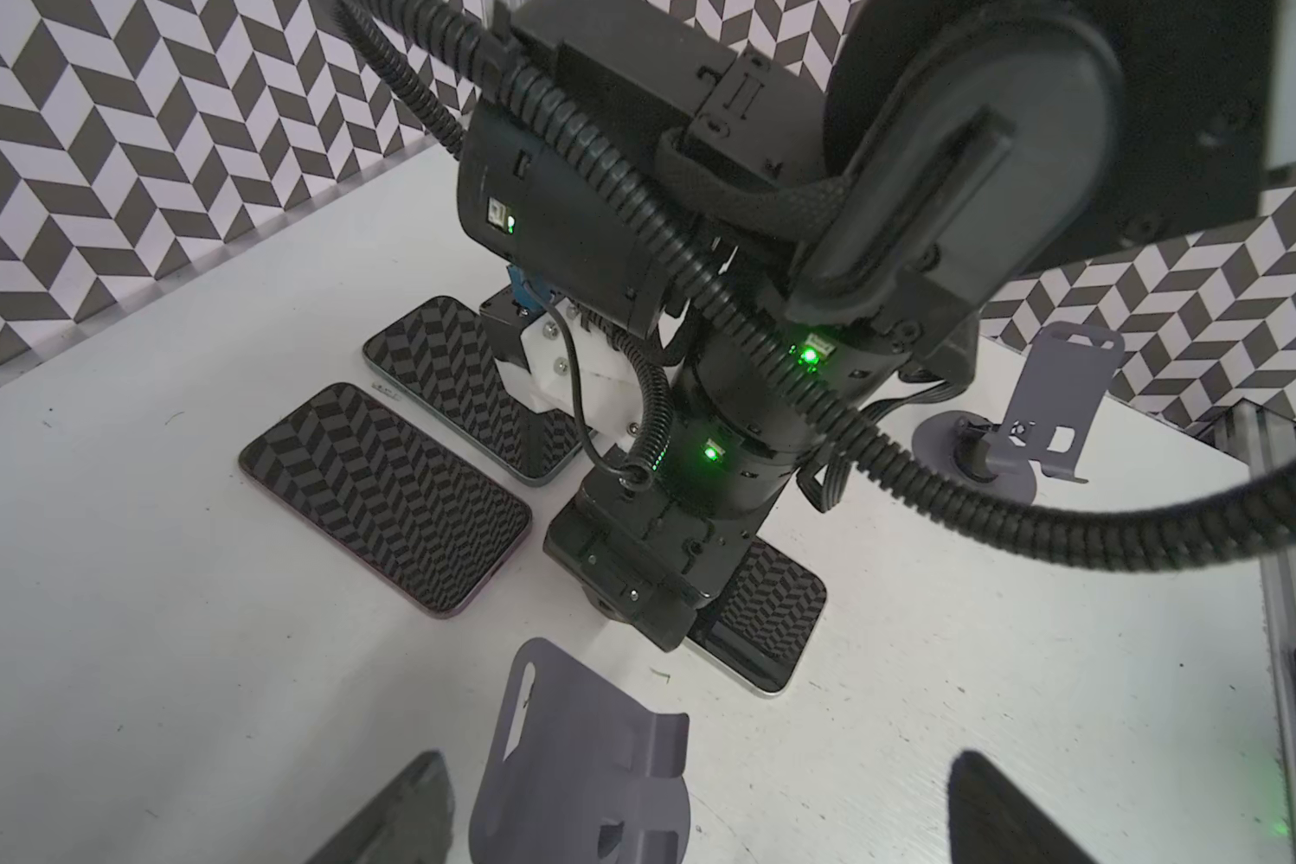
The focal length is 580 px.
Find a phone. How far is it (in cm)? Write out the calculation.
Pixel: (397, 499)
Edge pixels: (289, 414), (493, 571)
Apparent span = sqrt((493 - 289)^2 + (571 - 414)^2) = 257 px
Actual span ≈ 14.7 cm
Depth = focal length * actual span / apparent span = 580 * 14.7 / 257 = 33.2 cm
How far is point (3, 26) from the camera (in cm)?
29.3
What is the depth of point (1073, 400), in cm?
33.5
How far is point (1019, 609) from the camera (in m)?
0.342
